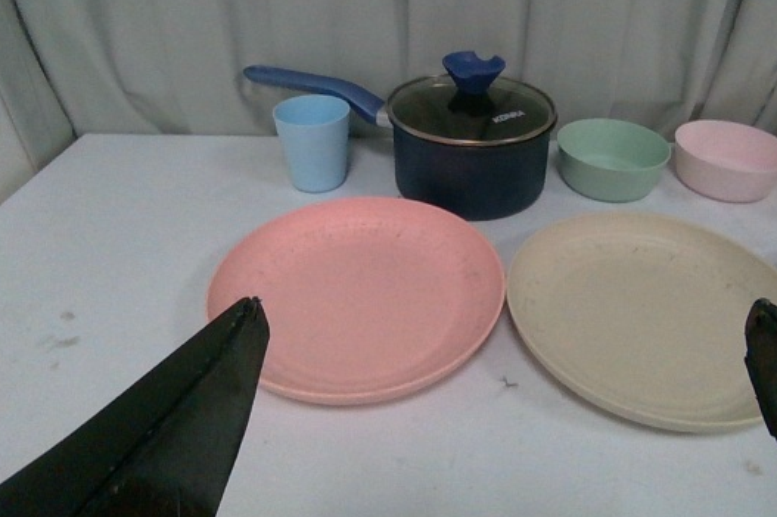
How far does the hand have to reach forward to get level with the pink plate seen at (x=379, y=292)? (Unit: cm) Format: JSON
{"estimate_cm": 29.6}
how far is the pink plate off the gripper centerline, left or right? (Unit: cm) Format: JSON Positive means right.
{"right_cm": -5.8}
